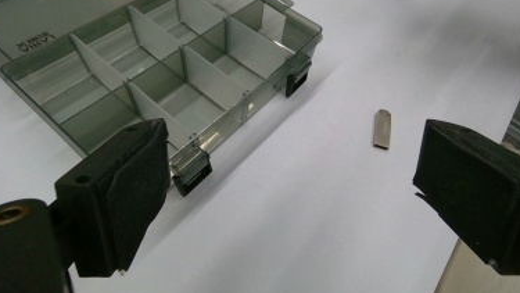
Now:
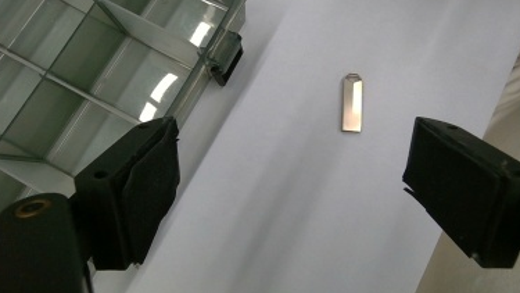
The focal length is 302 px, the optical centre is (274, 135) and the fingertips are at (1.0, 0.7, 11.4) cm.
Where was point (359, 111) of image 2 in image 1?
[388, 135]
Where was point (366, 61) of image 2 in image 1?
[394, 104]
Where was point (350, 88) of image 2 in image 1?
[381, 118]
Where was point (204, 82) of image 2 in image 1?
[275, 91]
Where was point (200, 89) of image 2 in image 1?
[271, 94]
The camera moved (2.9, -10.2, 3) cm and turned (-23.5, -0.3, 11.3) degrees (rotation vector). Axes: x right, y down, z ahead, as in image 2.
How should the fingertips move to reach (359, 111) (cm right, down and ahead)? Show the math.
In image 1: (388, 135)
Lens distortion: small
Without the rotation = (388, 135) rotated by (23.5, 0.3, -11.3) degrees = (387, -22)
Shift in y = -22 - 111 = -133 px
Pixels from centre = -22 - 135 = -157 px
Depth = (focal length * move down - pixels from centre * move ahead) / shift = (302 * (-10.2) - (-157) * 3) / (-133) = (-3080.4 - (-471)) / (-133) = -2609.4 / (-133) = 19.6 cm
Right of the camera = (x - centre x) * depth / focal length = (359 - 274) * 19.6 / 302 = 5.5 cm
Down from the camera = (y - centre y) * depth / focal length = (111 - 135) * 19.6 / 302 = -1.6 cm
Offset = (right, down, depth) - fingertips = (5.5, -1.6, 19.6) - (1.0, 0.7, 11.4) = (4.5, -2.3, 8.2) cm
Between the fingers? no
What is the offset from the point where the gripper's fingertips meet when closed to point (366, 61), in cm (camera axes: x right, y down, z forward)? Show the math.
In image 1: (394, 104)
Lens distortion: small
Without the rotation = (394, 104) rotated by (23.5, 0.3, -11.3) degrees = (392, -63)
Shift in y = -63 - 61 = -124 px
Pixels from centre = -63 - 135 = -198 px
Depth = (focal length * move down - pixels from centre * move ahead) / shift = (302 * (-10.2) - (-198) * 3) / (-124) = (-3080.4 - (-594)) / (-124) = -2486.4 / (-124) = 20.1 cm
Right of the camera = (x - centre x) * depth / focal length = (366 - 274) * 20.1 / 302 = 6.1 cm
Down from the camera = (y - centre y) * depth / focal length = (61 - 135) * 20.1 / 302 = -4.9 cm
Offset = (right, down, depth) - fingertips = (6.1, -4.9, 20.1) - (1.0, 0.7, 11.4) = (5.1, -5.6, 8.7) cm
Between the fingers? no
